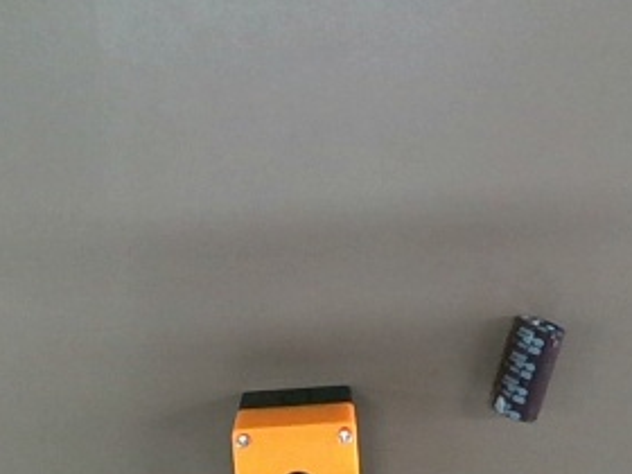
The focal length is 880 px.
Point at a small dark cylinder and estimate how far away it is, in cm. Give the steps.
Pixel: (529, 366)
Endpoints: (509, 419), (541, 318)
Size in the image = √((541 − 509)² + (419 − 318)²) = 106 px
Physical size ≈ 6.8 cm
Distance = focal length × physical size ÷ size in the image = 880 × 6.8 ÷ 106 = 56.5 cm
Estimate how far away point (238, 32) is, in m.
0.53
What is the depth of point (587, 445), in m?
0.58
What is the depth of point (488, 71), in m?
0.54
